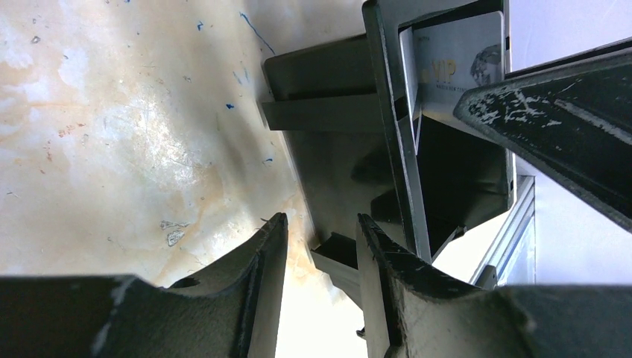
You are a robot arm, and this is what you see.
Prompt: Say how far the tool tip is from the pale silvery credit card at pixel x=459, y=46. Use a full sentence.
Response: The separation between the fingertips and the pale silvery credit card at pixel x=459, y=46 measures 13.0cm.

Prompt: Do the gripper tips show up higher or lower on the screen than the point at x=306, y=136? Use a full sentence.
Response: In the photo, the gripper tips appear lower than the point at x=306, y=136.

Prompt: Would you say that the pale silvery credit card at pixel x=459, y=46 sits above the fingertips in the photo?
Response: Yes.

